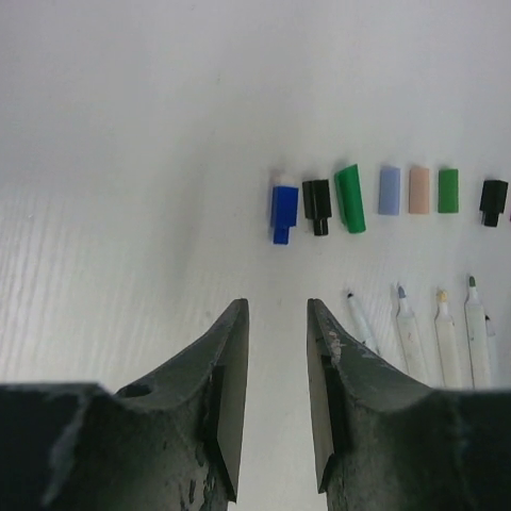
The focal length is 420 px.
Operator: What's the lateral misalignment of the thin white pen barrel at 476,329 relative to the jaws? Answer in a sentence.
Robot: To be in line with the thin white pen barrel at 476,329, the fingertips should slide 14 cm right.
